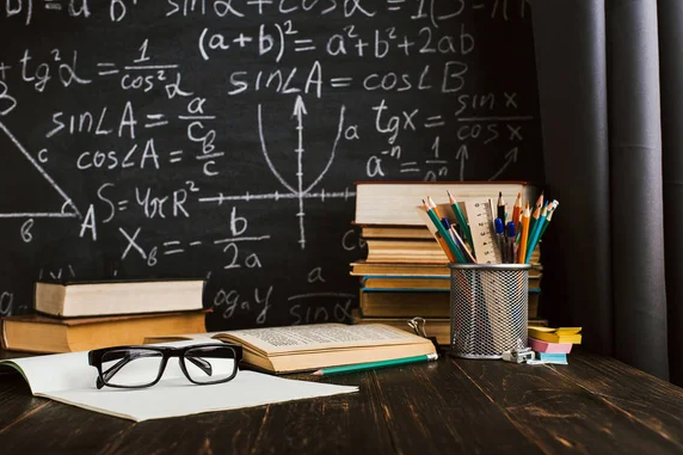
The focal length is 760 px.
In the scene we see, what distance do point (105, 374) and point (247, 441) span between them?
0.30 m

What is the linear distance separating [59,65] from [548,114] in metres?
1.06

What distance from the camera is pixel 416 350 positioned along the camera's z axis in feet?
3.66

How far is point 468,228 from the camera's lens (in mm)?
1183

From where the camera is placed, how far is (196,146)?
66.0 inches

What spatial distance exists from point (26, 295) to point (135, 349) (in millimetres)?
869

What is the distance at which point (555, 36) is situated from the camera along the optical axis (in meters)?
1.42

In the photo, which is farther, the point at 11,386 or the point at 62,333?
the point at 62,333

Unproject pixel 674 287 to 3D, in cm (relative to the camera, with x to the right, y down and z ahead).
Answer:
(53, 9, 122)

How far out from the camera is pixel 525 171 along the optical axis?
165 centimetres

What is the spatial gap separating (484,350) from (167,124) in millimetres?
897

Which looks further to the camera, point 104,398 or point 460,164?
point 460,164

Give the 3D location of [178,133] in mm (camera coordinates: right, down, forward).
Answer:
(-359, -208, 1679)

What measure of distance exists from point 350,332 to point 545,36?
28.3 inches

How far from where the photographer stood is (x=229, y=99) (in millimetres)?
1679

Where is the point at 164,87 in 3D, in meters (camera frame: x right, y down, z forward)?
(-0.39, -0.31, 1.68)

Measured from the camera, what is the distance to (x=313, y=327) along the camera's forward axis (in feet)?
4.03

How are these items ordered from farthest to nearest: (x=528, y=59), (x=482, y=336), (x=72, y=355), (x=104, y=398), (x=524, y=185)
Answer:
(x=528, y=59)
(x=524, y=185)
(x=482, y=336)
(x=72, y=355)
(x=104, y=398)

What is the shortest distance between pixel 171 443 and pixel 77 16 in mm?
1317

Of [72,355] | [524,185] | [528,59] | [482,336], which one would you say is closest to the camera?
[72,355]

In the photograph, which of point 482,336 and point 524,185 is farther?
point 524,185

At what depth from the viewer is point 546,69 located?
1.47m

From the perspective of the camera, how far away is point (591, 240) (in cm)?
129
